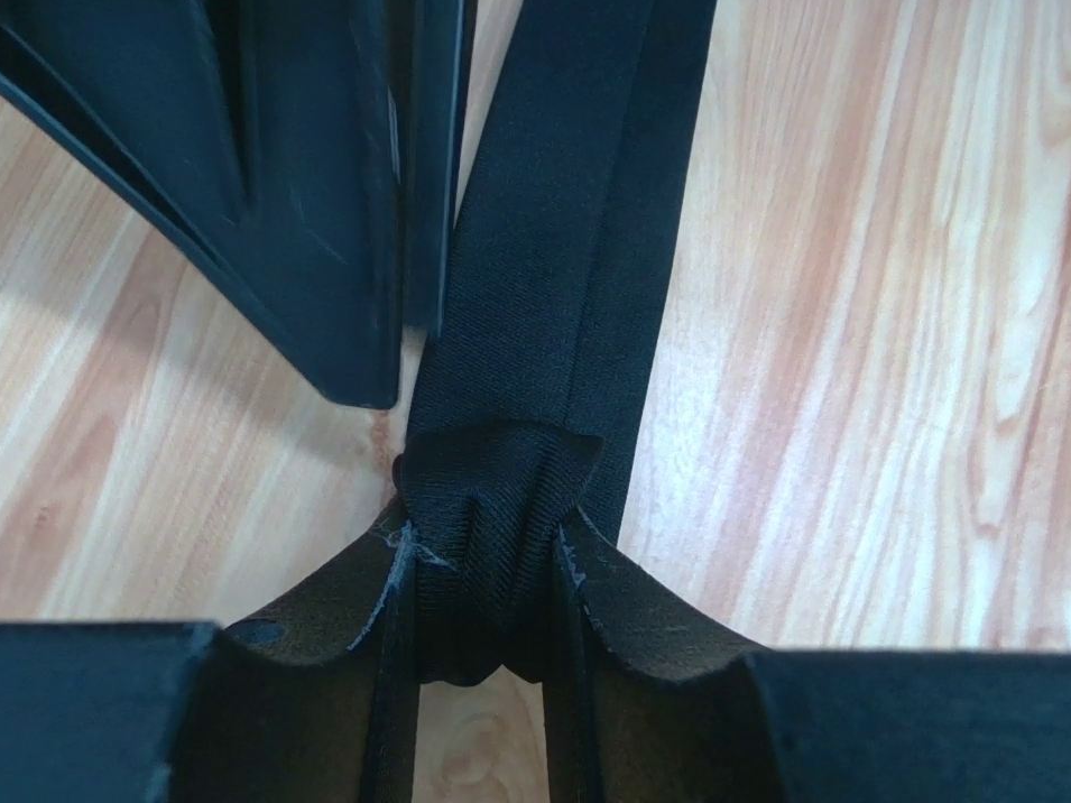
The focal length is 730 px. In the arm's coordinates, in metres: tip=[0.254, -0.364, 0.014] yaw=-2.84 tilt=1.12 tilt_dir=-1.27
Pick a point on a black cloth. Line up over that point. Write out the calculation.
Black cloth: at (532, 384)
Spot straight below the gripper: (486, 498)
Error right in the picture ~ 0.009 m
Error up in the picture ~ 0.025 m
Picture right, in the arm's axes = (cos(yaw), sin(yaw)) = (cos(-2.84), sin(-2.84)) = (-0.955, -0.297)
Picture up, in the arm's axes = (-sin(yaw), cos(yaw)) = (0.297, -0.955)
Move = error right * picture right + error up * picture up = 0.009 * (-0.955, -0.297) + 0.025 * (0.297, -0.955) = (-0.001, -0.027) m
Target = tip + move = (0.254, -0.364) + (-0.001, -0.027) = (0.253, -0.391) m
Distance to move = sqrt((-0.001)**2 + (-0.027)**2) = 0.027 m
Lined up to begin with (within 0.02 m)? 0.027 >= 0.02, so no
